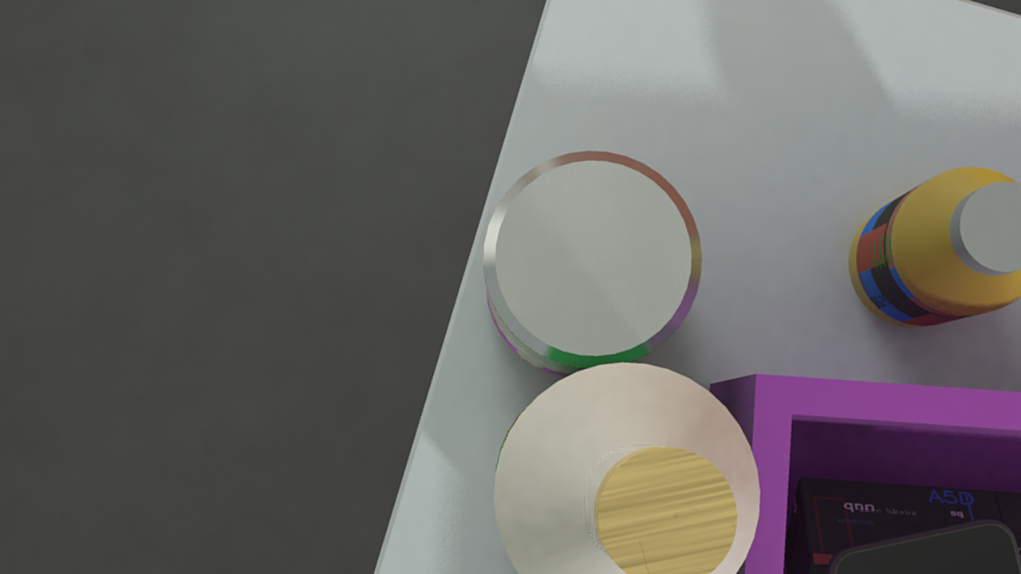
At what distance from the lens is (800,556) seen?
1.998 feet

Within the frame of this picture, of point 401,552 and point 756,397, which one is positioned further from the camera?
point 401,552

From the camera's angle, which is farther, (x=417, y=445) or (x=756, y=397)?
(x=417, y=445)

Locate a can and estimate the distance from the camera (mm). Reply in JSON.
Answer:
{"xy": [590, 262], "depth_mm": 549}

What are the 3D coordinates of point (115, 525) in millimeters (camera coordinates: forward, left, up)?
(1267, 306, -185)

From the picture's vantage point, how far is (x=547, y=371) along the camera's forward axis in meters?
0.646

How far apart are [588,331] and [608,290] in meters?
0.015

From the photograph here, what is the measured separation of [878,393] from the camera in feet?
1.757

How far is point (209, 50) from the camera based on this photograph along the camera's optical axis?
130.0cm

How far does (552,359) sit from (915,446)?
0.182 metres

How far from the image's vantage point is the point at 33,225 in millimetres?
1287

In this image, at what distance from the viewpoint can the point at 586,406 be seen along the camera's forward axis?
1.462 ft

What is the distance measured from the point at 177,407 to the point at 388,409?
164mm

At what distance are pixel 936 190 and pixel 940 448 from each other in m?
0.129

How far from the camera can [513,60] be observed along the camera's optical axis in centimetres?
130.1

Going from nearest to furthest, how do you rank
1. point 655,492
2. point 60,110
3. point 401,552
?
point 655,492 → point 401,552 → point 60,110

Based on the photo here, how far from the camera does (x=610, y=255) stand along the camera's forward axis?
0.549m

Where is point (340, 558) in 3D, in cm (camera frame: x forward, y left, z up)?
(126.6, 13.2, -21.0)
